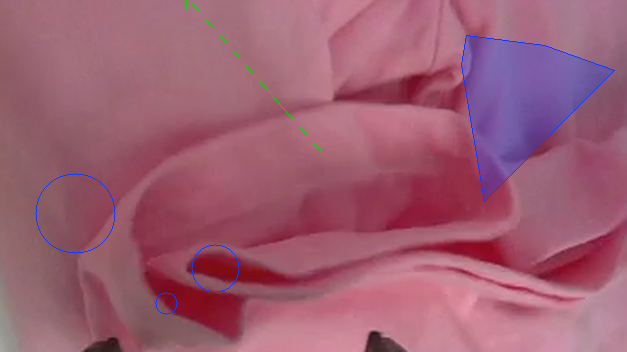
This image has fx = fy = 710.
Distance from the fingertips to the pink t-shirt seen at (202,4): 0.074 m.
